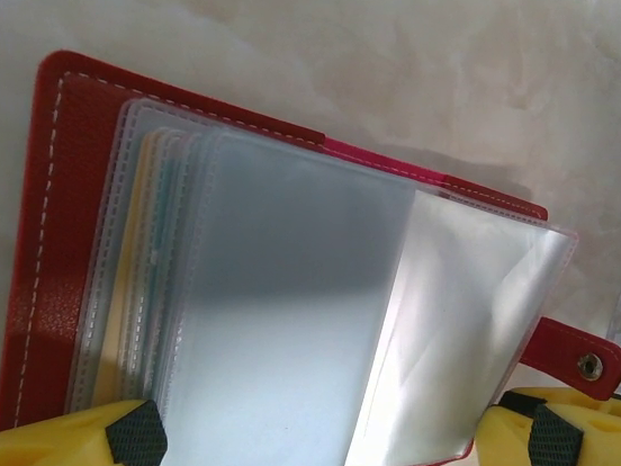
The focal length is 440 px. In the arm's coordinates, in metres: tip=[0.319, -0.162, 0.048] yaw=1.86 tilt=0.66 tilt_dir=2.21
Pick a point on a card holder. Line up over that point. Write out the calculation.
Card holder: pixel (55, 270)
Where the gripper would land: (296, 384)
Offset right in the image ≈ -0.046 m
Offset up in the image ≈ 0.034 m
Image right, in the arm's axes = (cos(yaw), sin(yaw)) = (cos(1.86), sin(1.86)) = (-0.285, 0.958)
Image up, in the arm's axes = (-sin(yaw), cos(yaw)) = (-0.958, -0.285)
Move = offset right × image right + offset up × image up = -0.046 × (-0.285, 0.958) + 0.034 × (-0.958, -0.285) = (-0.019, -0.054) m
New position = tip + move = (0.319, -0.162) + (-0.019, -0.054) = (0.300, -0.216) m
Length of the move = √((-0.019)² + (-0.054)²) = 0.057 m
Lined up before moving (within 0.02 m)? 0.057 ≥ 0.02, so no
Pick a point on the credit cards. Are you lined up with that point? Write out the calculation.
Credit cards: pixel (154, 229)
Where the gripper would land: (296, 384)
Offset right in the image ≈ -0.029 m
Offset up in the image ≈ 0.041 m
Image right, in the arm's axes = (cos(yaw), sin(yaw)) = (cos(1.86), sin(1.86)) = (-0.285, 0.958)
Image up, in the arm's axes = (-sin(yaw), cos(yaw)) = (-0.958, -0.285)
Move = offset right × image right + offset up × image up = -0.029 × (-0.285, 0.958) + 0.041 × (-0.958, -0.285) = (-0.031, -0.039) m
New position = tip + move = (0.319, -0.162) + (-0.031, -0.039) = (0.288, -0.201) m
Length of the move = √((-0.031)² + (-0.039)²) = 0.050 m
Lined up (within 0.02 m)? 0.050 ≥ 0.02, so no
